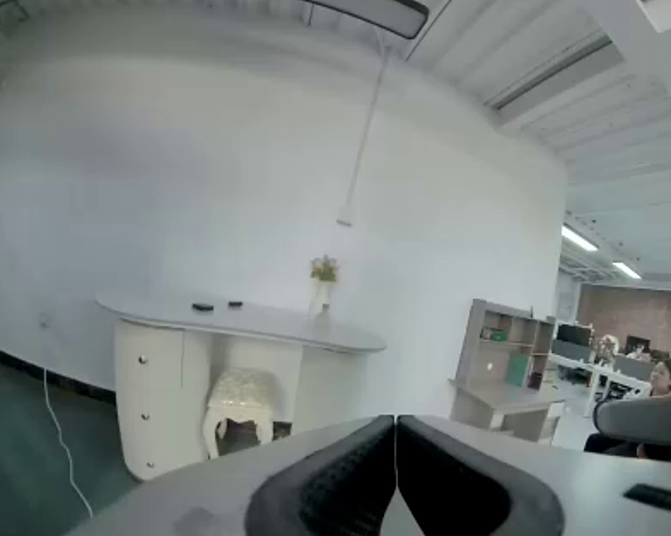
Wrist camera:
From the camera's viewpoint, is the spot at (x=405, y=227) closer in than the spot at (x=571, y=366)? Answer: Yes.
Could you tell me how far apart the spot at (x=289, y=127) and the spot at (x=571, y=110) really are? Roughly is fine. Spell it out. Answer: Six feet.
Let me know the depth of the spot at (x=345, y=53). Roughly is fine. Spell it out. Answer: Five feet.
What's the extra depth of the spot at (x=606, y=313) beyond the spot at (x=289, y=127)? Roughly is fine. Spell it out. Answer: Seven feet.
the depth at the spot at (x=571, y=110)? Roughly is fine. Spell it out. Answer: Four feet.
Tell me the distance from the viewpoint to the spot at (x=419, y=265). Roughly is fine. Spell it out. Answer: Five feet.
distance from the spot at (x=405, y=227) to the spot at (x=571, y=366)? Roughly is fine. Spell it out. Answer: Eleven feet.
